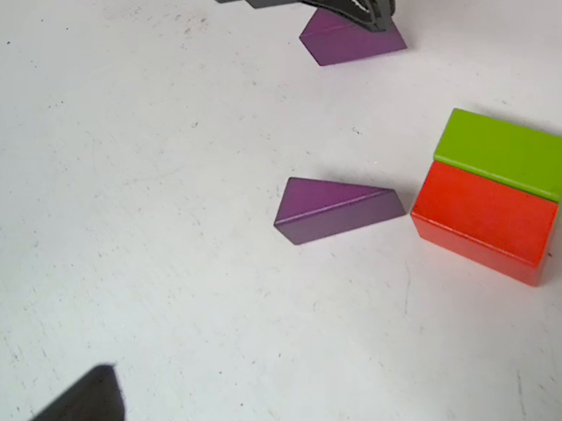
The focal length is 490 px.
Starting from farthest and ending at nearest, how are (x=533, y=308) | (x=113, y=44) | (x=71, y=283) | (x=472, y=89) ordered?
(x=113, y=44), (x=71, y=283), (x=472, y=89), (x=533, y=308)

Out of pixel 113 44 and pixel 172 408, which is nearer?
pixel 172 408

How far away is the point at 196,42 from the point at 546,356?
0.306 meters

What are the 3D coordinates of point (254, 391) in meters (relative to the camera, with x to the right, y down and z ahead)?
(-0.010, 0.078, 0.258)

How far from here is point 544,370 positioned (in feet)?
0.682

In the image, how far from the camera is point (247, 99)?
13.15 inches

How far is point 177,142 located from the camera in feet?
1.128

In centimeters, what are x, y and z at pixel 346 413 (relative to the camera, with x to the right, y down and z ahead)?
(3.1, 8.2, 23.6)

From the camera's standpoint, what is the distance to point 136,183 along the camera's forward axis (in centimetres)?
34.3

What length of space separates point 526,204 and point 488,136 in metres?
0.037

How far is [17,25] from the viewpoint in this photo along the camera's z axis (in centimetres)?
49.2

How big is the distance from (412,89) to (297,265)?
0.119 m

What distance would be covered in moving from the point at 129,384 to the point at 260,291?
0.264ft

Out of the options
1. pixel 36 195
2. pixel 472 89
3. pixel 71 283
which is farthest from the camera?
pixel 36 195

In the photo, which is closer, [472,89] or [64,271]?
[472,89]

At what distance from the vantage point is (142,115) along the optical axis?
36.8 cm

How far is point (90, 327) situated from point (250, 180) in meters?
0.117

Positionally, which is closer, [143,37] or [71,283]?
[71,283]

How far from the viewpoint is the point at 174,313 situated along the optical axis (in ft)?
0.961

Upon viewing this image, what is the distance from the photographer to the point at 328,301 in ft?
0.847

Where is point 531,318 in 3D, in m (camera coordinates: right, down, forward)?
(0.112, 0.044, 0.217)

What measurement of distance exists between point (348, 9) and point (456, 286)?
0.139 m

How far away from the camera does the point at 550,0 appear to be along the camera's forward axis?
27.0 cm
